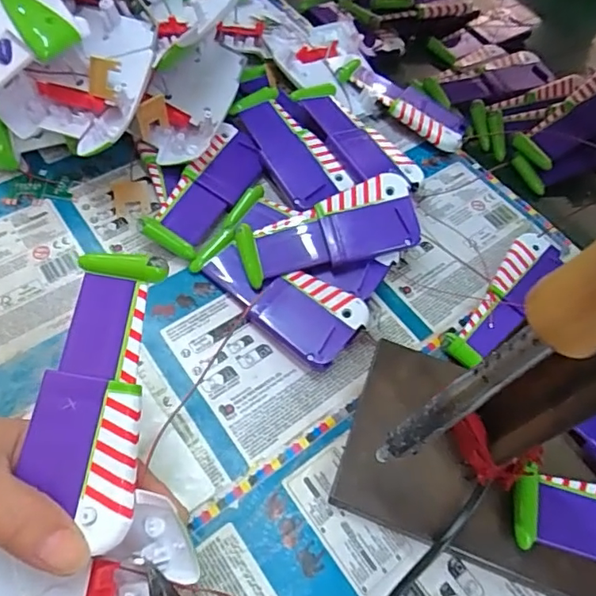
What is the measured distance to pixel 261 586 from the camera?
266mm

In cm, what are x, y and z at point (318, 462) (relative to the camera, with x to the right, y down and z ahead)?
(1.1, 9.3, 29.8)

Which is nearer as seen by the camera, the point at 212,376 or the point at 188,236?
the point at 212,376

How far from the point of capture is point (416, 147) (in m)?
0.433

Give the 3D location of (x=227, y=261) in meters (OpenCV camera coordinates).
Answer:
(-0.049, -0.026, 0.354)

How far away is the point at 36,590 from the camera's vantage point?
0.216 meters

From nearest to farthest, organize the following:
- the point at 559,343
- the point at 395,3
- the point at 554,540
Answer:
1. the point at 559,343
2. the point at 554,540
3. the point at 395,3

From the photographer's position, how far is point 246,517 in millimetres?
281

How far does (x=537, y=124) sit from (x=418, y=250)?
0.173 m

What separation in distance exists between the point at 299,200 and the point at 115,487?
0.757 feet

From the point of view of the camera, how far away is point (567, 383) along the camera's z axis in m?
0.207

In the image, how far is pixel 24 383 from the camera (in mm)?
308

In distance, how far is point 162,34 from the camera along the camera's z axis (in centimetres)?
36.4

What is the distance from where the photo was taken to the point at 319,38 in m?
0.469

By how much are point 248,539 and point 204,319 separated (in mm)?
132

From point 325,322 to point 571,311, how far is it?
20.0cm

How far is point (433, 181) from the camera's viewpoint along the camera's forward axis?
41.3 cm

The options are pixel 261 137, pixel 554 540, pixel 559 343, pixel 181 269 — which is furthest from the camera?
pixel 261 137

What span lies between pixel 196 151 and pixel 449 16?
0.325m

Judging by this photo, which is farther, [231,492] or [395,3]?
[395,3]

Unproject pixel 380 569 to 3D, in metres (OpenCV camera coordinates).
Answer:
(0.043, 0.140, 0.274)

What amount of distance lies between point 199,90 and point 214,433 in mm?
252

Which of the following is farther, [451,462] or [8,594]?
[451,462]
